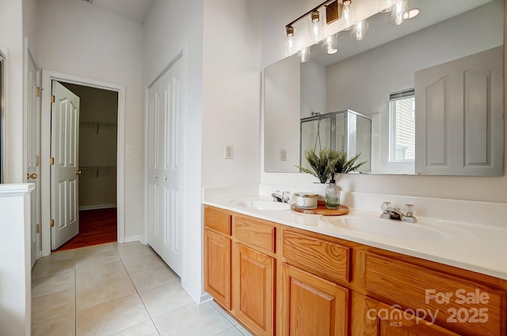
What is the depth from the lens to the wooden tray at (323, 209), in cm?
122.1
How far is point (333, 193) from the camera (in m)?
1.27
